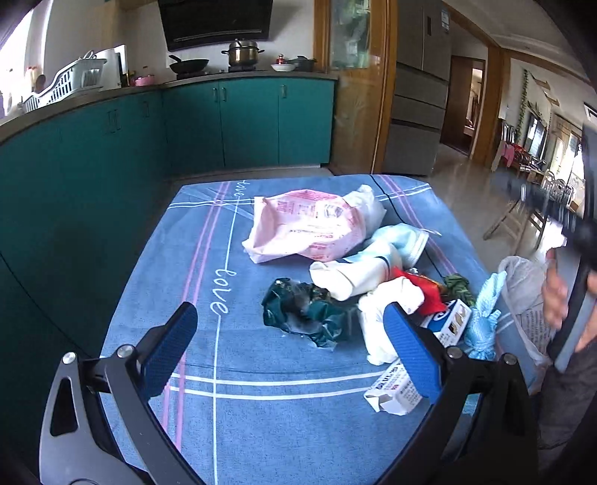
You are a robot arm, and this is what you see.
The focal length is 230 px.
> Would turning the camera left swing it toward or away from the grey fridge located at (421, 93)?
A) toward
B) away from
B
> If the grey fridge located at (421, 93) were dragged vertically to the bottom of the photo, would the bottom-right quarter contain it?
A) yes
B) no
A
